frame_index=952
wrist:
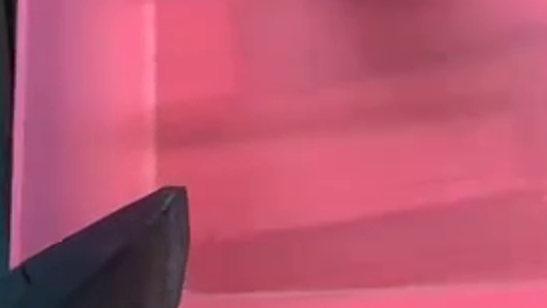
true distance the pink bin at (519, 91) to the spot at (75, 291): 160 mm
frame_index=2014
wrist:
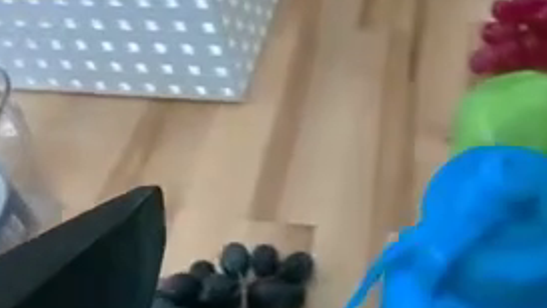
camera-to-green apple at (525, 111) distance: 333 mm
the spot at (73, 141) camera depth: 479 mm
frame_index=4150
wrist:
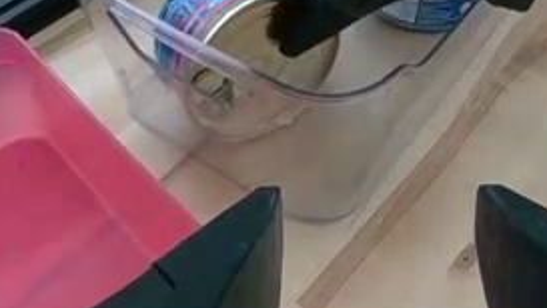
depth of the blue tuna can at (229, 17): 280 mm
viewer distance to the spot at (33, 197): 331 mm
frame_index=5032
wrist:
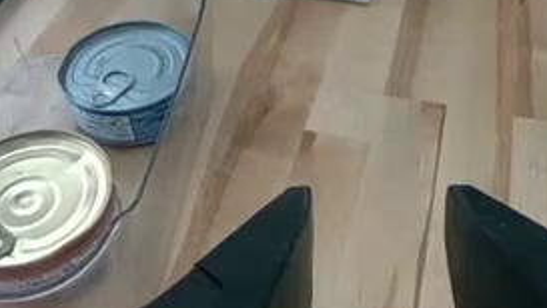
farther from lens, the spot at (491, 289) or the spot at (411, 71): The spot at (411, 71)
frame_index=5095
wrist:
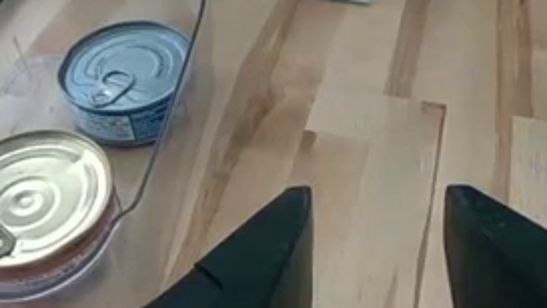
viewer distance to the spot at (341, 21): 493 mm
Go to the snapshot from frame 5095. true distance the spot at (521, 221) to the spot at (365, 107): 346 mm
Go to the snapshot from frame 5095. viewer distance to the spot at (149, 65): 416 mm
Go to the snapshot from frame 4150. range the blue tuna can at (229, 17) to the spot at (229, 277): 220 mm
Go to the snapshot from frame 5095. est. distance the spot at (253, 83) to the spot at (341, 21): 94 mm
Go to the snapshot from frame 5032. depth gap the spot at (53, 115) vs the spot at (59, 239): 116 mm
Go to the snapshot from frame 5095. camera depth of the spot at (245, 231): 88 mm
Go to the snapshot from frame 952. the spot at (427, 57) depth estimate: 199 mm
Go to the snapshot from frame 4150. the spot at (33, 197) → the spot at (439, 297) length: 201 mm
